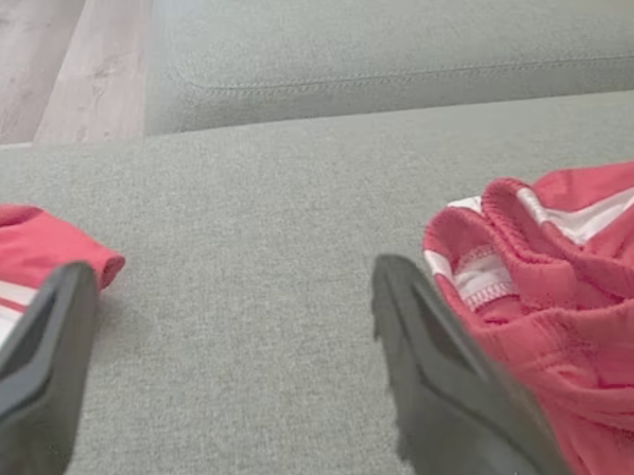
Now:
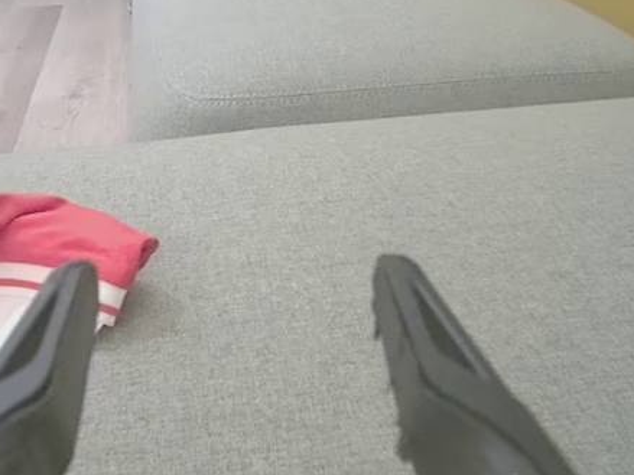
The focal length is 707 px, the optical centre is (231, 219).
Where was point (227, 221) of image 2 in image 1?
[208, 230]
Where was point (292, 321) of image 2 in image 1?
[260, 344]
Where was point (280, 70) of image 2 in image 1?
[290, 57]
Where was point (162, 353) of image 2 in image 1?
[123, 376]
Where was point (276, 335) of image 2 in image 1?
[242, 360]
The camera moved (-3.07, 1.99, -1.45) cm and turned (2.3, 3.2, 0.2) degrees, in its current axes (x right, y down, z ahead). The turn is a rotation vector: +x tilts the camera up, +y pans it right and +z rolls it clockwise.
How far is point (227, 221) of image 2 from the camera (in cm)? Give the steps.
Match in image 1: (208, 230)
Lens distortion: small
Corrected for the turn = (208, 230) rotated by (-2.3, -3.2, -0.2) degrees = (168, 259)
Shift in x = 168 - 227 = -59 px
Pixels from centre = 168 - 231 = -63 px
Depth = (focal length * move right - pixels from centre * move ahead) / shift = (707 * (-3.07) - (-63) * (-1.45)) / (-59) = (-2170.49 - 91.35) / (-59) = -2261.84 / (-59) = 38.3 cm
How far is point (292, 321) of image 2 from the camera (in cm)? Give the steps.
Match in image 1: (260, 344)
Lens distortion: small
Corrected for the turn = (260, 344) rotated by (-2.3, -3.2, -0.2) degrees = (221, 373)
Shift in x = 221 - 292 = -71 px
Pixels from centre = 221 - 231 = -10 px
Depth = (focal length * move right - pixels from centre * move ahead) / shift = (707 * (-3.07) - (-10) * (-1.45)) / (-71) = (-2170.49 - 14.5) / (-71) = -2184.99 / (-71) = 30.8 cm
